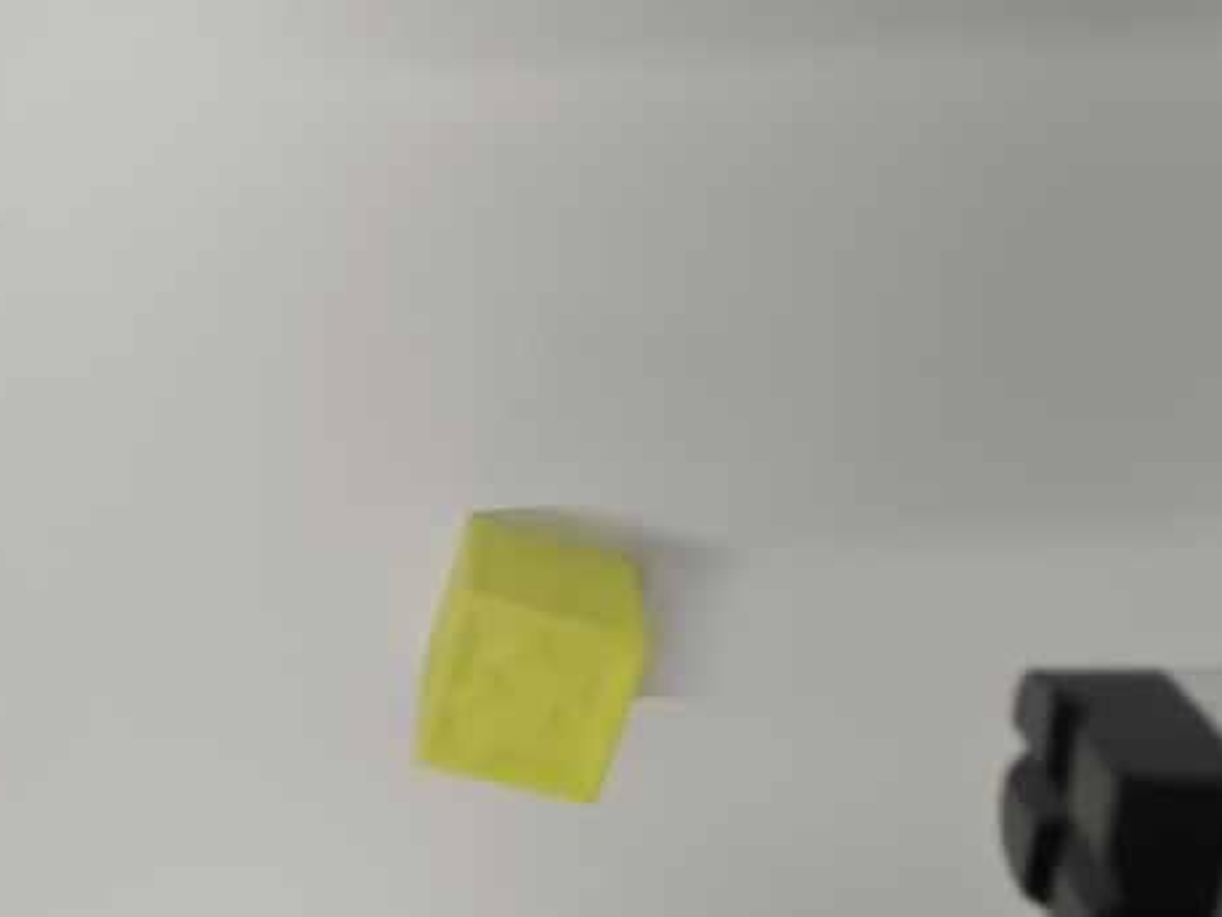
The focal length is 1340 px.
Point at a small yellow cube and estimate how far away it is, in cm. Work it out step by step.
Position in the image: (540, 641)
Edges: (499, 783), (571, 541)
Span in pixels = √((571 - 499)² + (783 - 541)²) = 252 px
Actual span ≈ 7.4 cm
Distance = focal length × actual span / span in pixels = 1340 × 7.4 / 252 = 39.3 cm
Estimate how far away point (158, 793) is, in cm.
44.8
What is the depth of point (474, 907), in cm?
46.0
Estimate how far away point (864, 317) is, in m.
0.40
